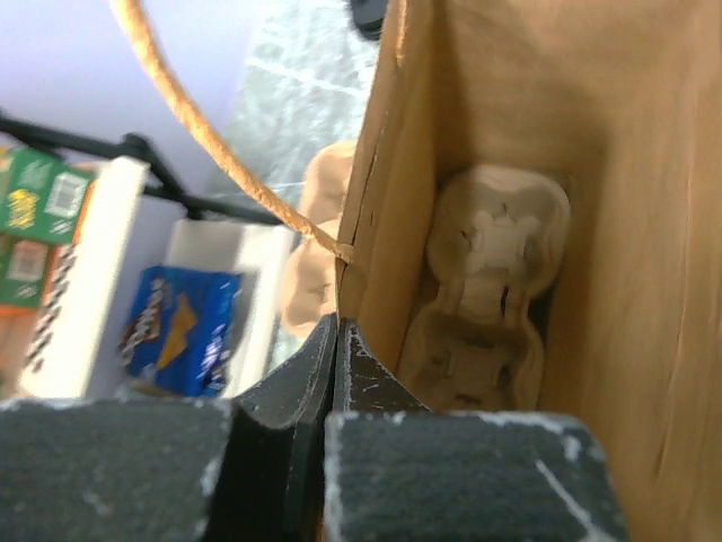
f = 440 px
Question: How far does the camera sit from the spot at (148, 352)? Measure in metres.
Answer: 0.61 m

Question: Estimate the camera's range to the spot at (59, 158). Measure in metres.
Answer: 0.41 m

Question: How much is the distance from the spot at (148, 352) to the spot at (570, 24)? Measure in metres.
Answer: 0.61 m

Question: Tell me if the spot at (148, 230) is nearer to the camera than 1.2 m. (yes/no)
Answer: yes

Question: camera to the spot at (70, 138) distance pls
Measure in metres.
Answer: 0.40 m

